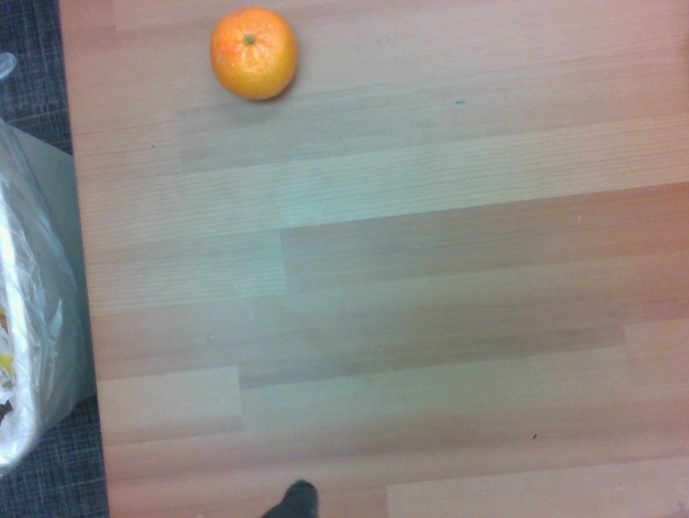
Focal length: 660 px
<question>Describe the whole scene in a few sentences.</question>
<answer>A wooden surface with strips of different shades fills most of the view, with a single orange citrus fruit near its top left. To the left, a translucent plastic bag with some contents sits beside the surface, above a dark woven-looking floor. A dark rounded tip pokes in at the bottom edge.</answer>
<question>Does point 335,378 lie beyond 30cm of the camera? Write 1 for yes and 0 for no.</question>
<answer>1</answer>
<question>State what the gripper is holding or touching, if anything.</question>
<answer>The gripper doesn't appear to be holding anything; only a dark tip shows at the bottom edge, with no object against it.</answer>
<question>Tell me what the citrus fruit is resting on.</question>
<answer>The citrus fruit is resting on the wooden surface.</answer>
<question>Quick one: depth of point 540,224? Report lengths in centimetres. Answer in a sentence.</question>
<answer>Point 540,224 appears at a camera distance of 43.2cm.</answer>
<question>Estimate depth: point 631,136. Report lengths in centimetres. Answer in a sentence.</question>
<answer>Point 631,136 is at a depth of 43.2cm.</answer>
